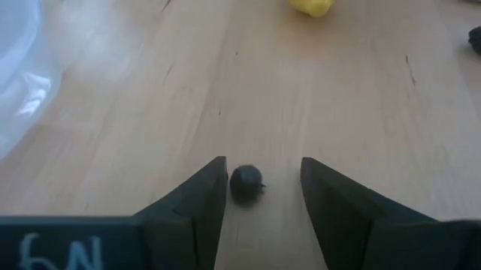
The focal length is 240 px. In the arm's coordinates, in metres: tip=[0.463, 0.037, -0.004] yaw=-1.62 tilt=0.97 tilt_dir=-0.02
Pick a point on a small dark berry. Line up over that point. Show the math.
Small dark berry: at (246, 182)
Where the gripper would land: (263, 176)
Error right in the image ≈ -0.008 m
Error up in the image ≈ -0.005 m
Image right, in the arm's axes = (cos(yaw), sin(yaw)) = (cos(-1.62), sin(-1.62)) = (-0.049, -0.999)
Image up, in the arm's axes = (-sin(yaw), cos(yaw)) = (0.999, -0.049)
Move = error right × image right + error up × image up = -0.008 × (-0.049, -0.999) + (-0.005) × (0.999, -0.049) = (-0.005, 0.008) m
New position = tip + move = (0.463, 0.037) + (-0.005, 0.008) = (0.458, 0.045) m
Length of the move = √((-0.005)² + 0.008²) = 0.009 m
Lined up already (within 0.02 m)? 0.009 < 0.02, so yes
